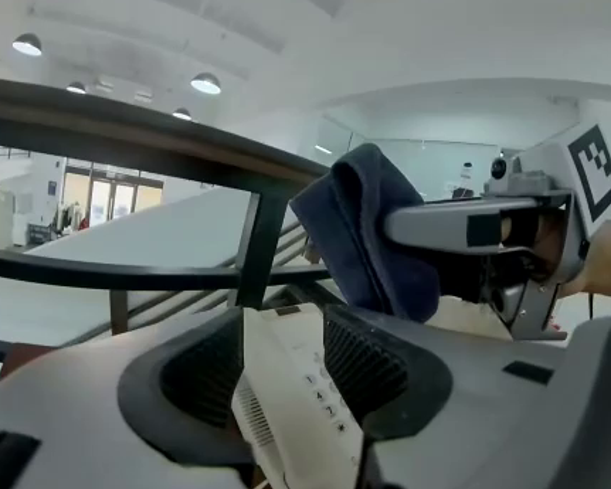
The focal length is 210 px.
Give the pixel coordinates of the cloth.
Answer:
[367,227]

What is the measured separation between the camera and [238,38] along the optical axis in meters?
3.281

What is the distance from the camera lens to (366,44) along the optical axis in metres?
2.212

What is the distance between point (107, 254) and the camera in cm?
138.2

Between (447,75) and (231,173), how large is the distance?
262.9cm

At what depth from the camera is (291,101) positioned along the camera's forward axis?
11.694 feet

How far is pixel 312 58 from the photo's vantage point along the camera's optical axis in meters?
3.036

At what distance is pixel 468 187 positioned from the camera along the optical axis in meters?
1.540

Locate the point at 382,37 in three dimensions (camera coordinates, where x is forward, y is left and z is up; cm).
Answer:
(202.4, -112.8, 275.3)

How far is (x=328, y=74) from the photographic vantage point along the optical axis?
2798 millimetres

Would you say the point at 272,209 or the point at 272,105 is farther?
the point at 272,105

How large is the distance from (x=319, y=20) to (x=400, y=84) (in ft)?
8.346

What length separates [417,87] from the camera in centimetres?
189.5

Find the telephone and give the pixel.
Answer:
(301, 417)

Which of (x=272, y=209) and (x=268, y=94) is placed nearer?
(x=272, y=209)

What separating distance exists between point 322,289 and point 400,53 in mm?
3149

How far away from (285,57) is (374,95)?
2854 millimetres

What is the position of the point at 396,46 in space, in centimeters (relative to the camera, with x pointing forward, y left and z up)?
(191.4, -122.9, 245.0)

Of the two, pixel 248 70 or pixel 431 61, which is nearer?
pixel 431 61
